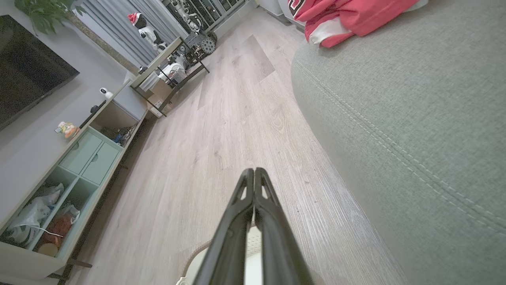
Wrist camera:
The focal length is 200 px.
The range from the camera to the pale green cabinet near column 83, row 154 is 5 feet.
